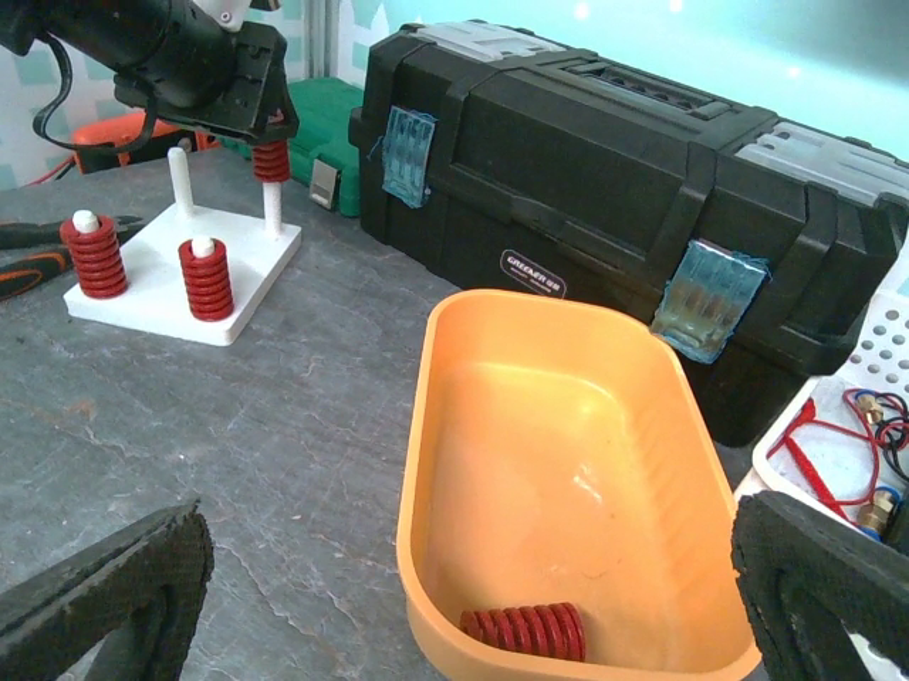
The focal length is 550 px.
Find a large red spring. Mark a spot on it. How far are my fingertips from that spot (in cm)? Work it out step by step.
Where the fingertips would meet: pixel (455, 528), depth ≈ 9.6 cm
Large red spring: pixel (541, 630), depth ≈ 24.3 cm
Forward = object depth - fingertip depth = 24.3 - 9.6 = 14.7 cm
Right of the fingertips ≈ 3.9 cm
Down from the fingertips ≈ 9.7 cm
Distance = √(forward² + right² + down²) = √(14.7² + 3.9² + 9.7²) = 18.0 cm
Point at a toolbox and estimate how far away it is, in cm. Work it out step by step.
Location: (531, 163)
Opposite edges: (370, 55), (855, 341)
Size in pixels = √((855 - 370)² + (341 - 55)²) = 563 px
Actual size ≈ 39.2 cm
Distance = focal length × actual size / size in pixels = 550 × 39.2 / 563 = 38.3 cm
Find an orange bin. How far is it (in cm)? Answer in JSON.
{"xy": [565, 481], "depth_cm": 34.5}
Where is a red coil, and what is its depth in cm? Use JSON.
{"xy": [206, 275], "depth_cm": 36.6}
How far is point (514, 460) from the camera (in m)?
0.351
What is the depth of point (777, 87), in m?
0.447
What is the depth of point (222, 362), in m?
0.379
